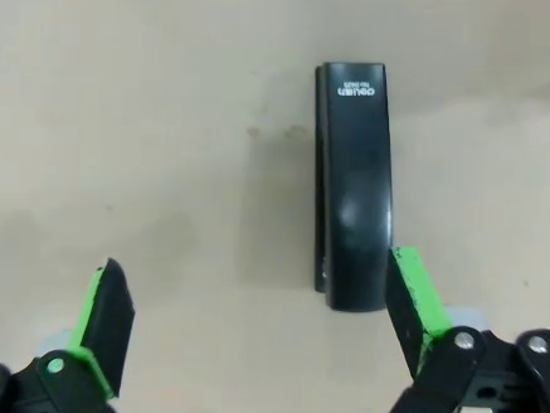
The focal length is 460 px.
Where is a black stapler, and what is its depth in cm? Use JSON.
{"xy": [353, 198], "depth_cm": 19.1}
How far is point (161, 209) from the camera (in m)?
0.232
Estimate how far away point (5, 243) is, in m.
0.228
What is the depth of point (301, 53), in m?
0.232
